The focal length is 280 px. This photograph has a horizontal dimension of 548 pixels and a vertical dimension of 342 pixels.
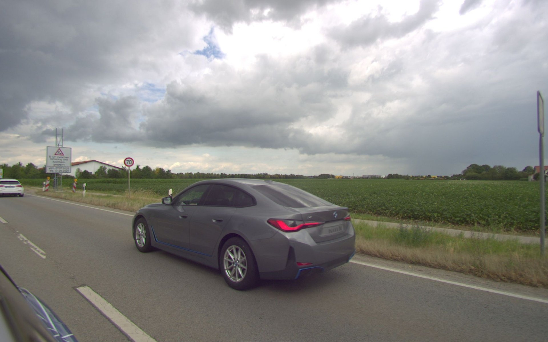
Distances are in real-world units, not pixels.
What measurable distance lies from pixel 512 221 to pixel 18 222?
17086 mm

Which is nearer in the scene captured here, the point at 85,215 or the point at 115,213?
the point at 85,215

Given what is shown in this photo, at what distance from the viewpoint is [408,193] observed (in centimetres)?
2296

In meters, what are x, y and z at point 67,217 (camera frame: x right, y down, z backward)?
(-7.80, 1.78, -10.98)

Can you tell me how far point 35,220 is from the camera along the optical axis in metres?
10.1

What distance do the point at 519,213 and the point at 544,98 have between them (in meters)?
7.27

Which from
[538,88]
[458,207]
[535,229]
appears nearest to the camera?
[538,88]

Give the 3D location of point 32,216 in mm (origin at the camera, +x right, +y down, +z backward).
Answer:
(-9394, 1791, -11262)

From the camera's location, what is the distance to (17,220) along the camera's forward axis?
33.4ft

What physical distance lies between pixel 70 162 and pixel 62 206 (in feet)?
50.7

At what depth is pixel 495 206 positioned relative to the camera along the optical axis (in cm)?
1220

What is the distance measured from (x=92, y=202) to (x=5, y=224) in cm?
796

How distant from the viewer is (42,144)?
26.9 m

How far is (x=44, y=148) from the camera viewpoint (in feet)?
88.9

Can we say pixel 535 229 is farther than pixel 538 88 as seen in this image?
Yes

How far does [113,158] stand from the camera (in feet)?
57.3

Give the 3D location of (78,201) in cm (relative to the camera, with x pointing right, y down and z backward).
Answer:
(-1213, 197, -1808)

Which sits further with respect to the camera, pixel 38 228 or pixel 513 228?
pixel 513 228

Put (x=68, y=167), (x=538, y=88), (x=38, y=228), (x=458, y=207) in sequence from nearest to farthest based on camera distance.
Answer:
(x=538, y=88) < (x=38, y=228) < (x=458, y=207) < (x=68, y=167)

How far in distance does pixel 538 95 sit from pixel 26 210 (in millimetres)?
18885

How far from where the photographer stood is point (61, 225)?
9.17 metres

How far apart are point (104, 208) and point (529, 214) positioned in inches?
726

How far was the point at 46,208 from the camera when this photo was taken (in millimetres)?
14441
